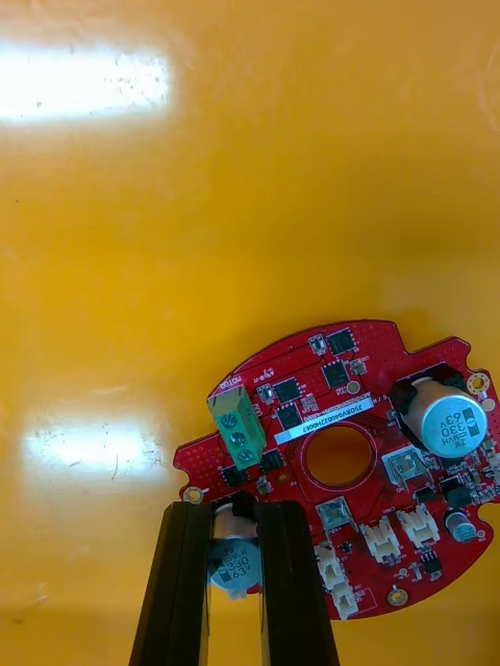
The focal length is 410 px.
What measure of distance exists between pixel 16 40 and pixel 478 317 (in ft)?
0.455

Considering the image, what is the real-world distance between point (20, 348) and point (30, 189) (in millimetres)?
47

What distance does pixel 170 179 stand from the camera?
105mm

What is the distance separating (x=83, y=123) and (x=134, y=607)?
17.6 cm

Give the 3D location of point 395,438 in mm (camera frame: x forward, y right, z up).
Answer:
(111, 42, -32)

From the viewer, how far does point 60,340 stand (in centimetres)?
12.1

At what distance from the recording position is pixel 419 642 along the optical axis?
17.0cm

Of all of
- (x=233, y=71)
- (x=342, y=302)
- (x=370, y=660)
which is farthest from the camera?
(x=370, y=660)

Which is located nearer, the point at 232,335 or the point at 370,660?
the point at 232,335

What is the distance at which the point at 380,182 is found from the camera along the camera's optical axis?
10.4 centimetres

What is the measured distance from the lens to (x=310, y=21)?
0.092 metres

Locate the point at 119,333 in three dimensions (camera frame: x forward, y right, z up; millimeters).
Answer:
(120, -36, -3)

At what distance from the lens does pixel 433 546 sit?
0.116 m

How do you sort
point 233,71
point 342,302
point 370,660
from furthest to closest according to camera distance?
point 370,660, point 342,302, point 233,71

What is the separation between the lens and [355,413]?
0.361 ft

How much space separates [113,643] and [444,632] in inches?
5.46

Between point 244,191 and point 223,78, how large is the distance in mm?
26

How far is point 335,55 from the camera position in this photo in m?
0.094

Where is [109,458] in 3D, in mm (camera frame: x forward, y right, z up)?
(137, -44, -45)

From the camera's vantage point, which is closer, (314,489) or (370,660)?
(314,489)

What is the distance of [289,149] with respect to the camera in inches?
4.01

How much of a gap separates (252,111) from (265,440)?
0.084 meters

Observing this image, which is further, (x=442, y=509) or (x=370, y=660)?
(x=370, y=660)
